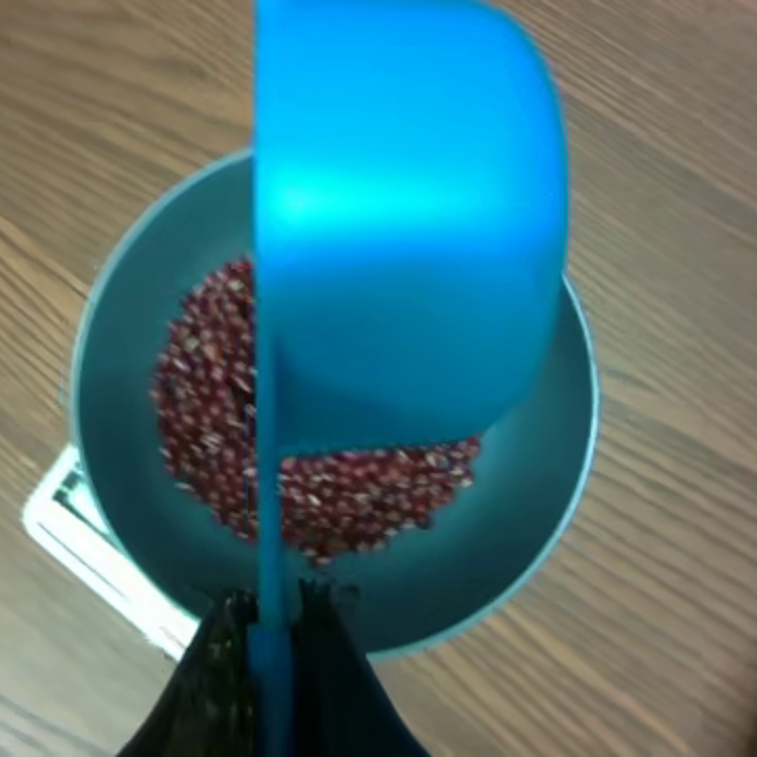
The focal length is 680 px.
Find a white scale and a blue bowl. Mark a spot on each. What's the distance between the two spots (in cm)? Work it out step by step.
White scale: at (62, 518), depth ≈ 30.6 cm
Blue bowl: at (451, 570), depth ≈ 24.0 cm
Difference in the image plane ≈ 15.9 cm
Depth difference = 30.6 - 24.0 = 6.6 cm
Distance = √(difference in the image plane² + depth difference²) = √(15.9² + 6.6²) = 17.2 cm
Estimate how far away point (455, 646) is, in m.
0.31
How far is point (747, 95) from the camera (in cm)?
32.0
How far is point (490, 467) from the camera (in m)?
0.26
